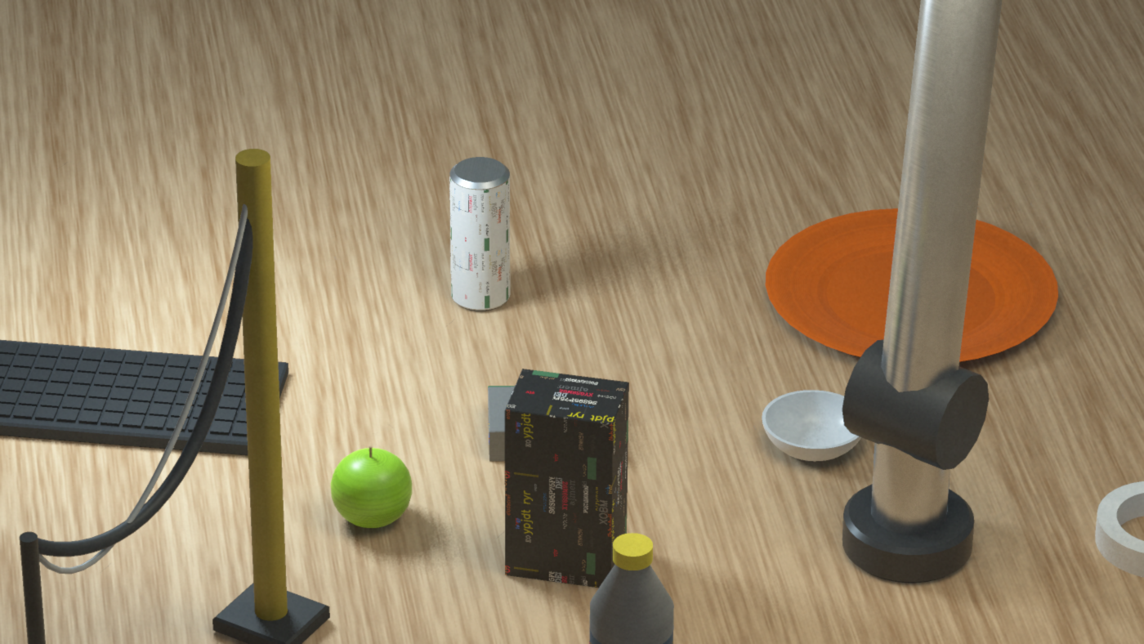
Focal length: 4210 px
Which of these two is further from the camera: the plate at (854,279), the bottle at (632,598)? The plate.
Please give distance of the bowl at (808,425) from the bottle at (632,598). Approx. 0.50 m.
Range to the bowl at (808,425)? Approx. 3.61 m.
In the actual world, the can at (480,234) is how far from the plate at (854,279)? Approx. 0.35 m.
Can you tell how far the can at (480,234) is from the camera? Approx. 3.72 m.
